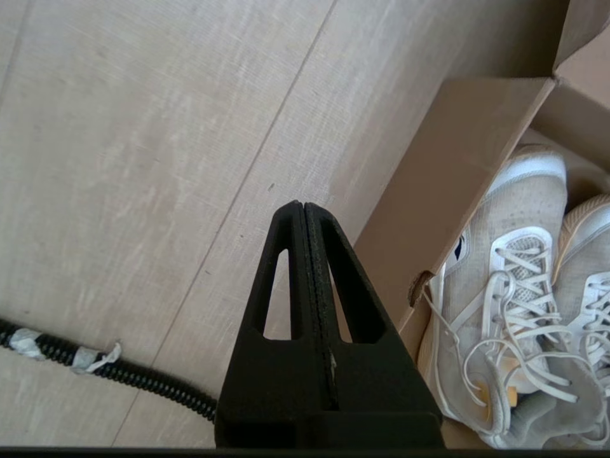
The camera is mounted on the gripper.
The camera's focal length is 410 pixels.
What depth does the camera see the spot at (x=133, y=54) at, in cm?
It's 31.6 cm away.
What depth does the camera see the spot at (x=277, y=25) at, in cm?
It's 33.4 cm away.
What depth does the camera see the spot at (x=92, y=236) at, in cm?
It's 35.4 cm away.
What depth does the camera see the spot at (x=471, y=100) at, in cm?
It's 32.7 cm away.
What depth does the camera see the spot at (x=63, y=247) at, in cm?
It's 35.2 cm away.
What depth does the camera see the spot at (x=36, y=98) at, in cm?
It's 30.9 cm away.
